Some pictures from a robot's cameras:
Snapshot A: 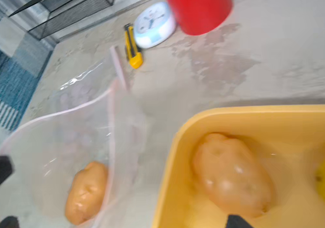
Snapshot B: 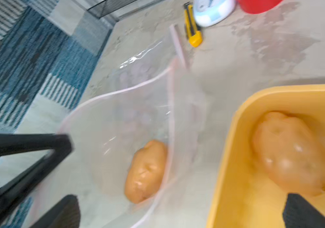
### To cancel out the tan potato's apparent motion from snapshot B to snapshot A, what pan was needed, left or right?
Left

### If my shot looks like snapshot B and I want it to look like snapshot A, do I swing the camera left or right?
Right

